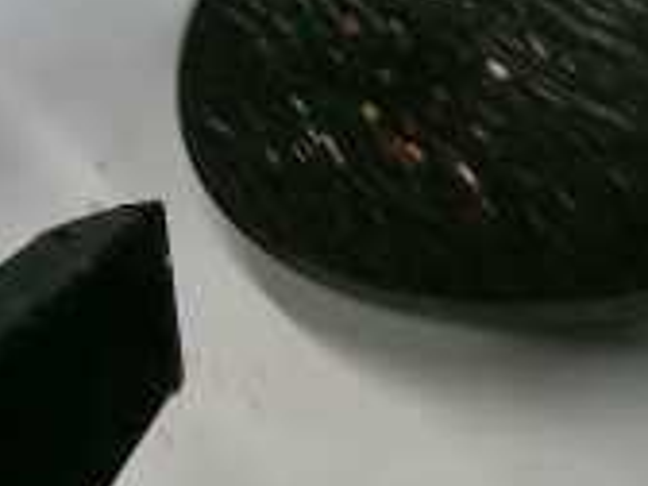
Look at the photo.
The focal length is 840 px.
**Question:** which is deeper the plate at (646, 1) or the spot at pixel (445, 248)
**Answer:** the plate at (646, 1)

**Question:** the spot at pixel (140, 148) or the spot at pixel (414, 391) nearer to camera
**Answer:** the spot at pixel (414, 391)

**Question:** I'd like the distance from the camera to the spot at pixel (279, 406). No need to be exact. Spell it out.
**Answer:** seventeen centimetres

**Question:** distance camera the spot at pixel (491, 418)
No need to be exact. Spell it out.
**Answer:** fifteen centimetres

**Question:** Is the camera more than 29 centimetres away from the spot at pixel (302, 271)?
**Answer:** no

